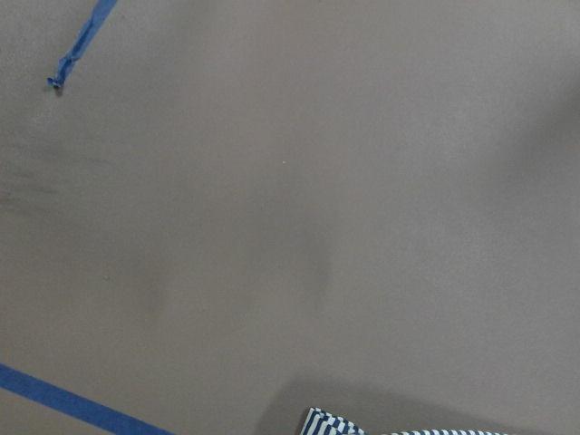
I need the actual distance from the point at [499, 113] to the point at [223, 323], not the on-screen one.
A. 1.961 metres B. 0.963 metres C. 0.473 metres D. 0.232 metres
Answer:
D
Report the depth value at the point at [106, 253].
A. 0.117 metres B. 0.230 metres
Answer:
B
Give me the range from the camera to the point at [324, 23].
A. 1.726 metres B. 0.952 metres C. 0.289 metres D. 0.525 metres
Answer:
C
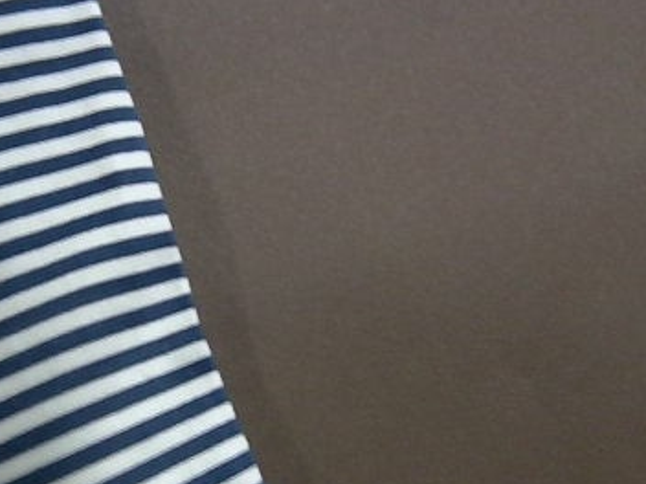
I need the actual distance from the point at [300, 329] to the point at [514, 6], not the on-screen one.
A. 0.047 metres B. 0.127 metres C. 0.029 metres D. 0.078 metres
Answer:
D
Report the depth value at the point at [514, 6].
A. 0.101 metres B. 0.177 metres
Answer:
B
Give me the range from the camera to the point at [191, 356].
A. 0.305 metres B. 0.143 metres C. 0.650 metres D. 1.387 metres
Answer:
B
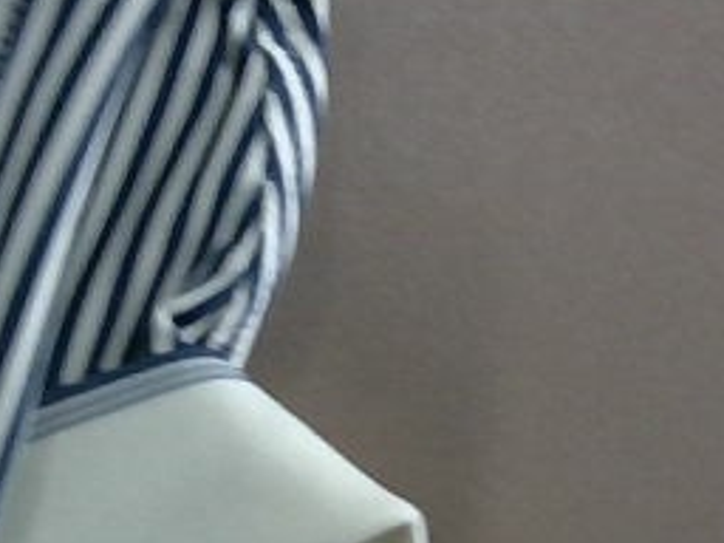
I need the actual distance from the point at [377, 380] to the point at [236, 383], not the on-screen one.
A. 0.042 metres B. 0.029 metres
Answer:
B
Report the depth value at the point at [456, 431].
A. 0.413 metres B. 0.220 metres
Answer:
B
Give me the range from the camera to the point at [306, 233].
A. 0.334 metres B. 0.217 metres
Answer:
B
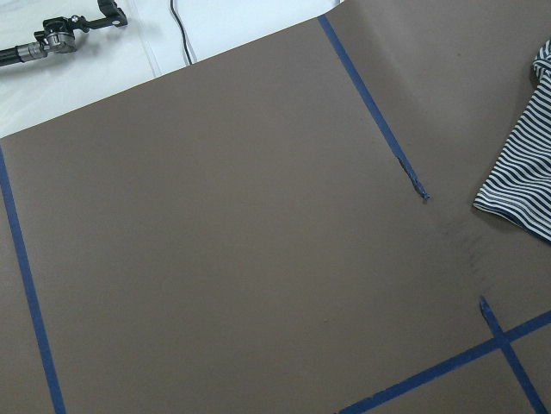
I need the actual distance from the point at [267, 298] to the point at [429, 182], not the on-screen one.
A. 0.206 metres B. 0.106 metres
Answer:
A
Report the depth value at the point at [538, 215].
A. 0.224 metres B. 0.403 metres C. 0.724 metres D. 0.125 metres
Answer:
B
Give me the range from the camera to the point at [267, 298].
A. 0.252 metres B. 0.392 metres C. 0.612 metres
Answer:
B
